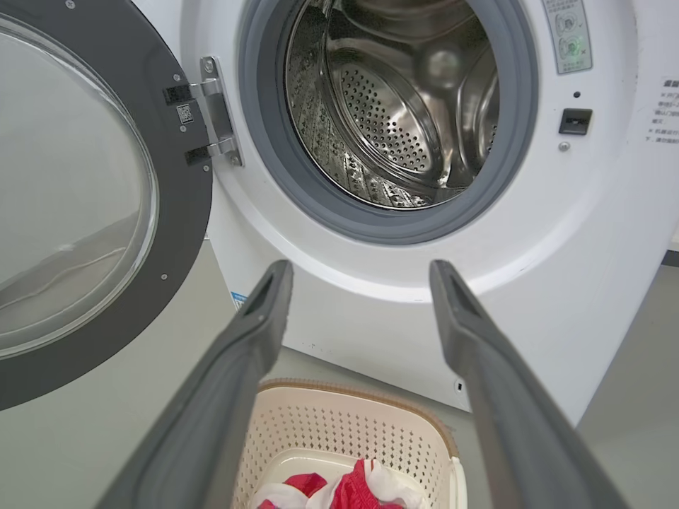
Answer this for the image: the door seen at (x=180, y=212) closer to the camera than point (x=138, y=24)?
no
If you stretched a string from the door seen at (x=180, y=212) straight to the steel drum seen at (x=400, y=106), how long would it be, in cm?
~49.9 cm
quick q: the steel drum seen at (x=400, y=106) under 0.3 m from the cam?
no
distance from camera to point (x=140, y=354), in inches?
It's about 31.2 in away.
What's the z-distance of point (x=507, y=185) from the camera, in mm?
Close to 352 mm.
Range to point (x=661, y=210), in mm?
The depth is 278 mm.
